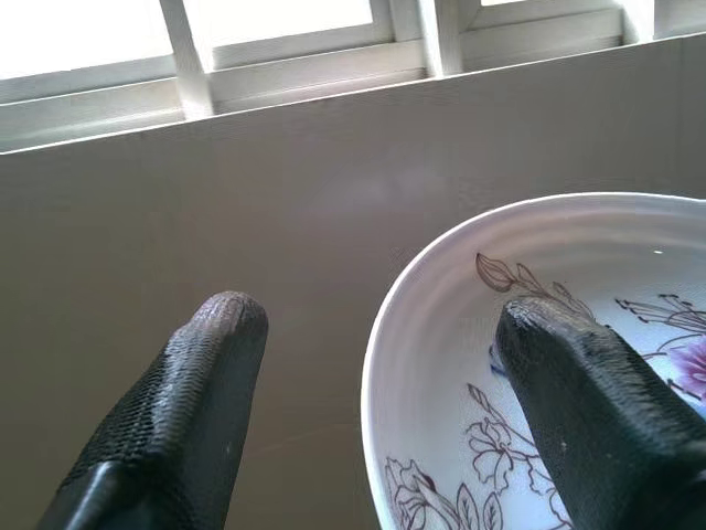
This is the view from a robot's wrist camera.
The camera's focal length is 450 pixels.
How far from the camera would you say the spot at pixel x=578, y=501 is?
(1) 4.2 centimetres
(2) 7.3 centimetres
(2)
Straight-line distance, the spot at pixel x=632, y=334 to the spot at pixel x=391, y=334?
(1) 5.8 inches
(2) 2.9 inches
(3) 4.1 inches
(3)
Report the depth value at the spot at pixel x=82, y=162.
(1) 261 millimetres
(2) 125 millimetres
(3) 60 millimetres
(1)
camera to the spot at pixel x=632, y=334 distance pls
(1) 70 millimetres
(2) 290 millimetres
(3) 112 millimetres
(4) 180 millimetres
(4)
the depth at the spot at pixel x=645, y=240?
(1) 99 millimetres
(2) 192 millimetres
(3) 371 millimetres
(2)
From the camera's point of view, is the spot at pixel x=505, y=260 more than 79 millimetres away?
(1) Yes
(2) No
(1)
